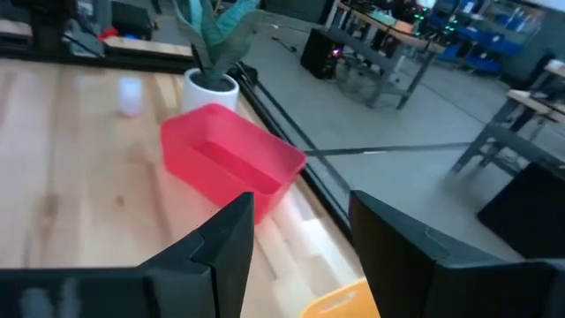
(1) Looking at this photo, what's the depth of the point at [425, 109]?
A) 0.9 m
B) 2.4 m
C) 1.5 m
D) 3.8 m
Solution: D) 3.8 m
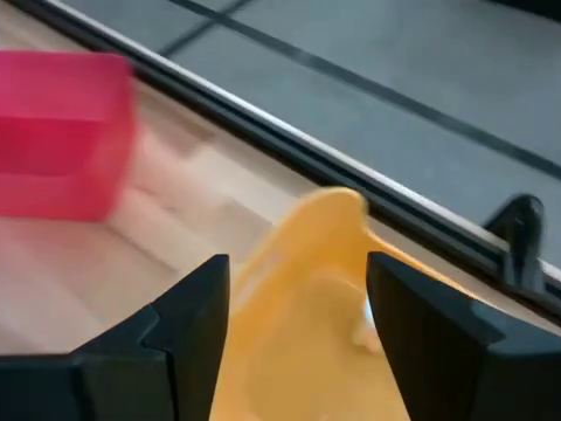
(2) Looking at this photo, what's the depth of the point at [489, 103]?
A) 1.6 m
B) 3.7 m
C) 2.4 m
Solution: A) 1.6 m
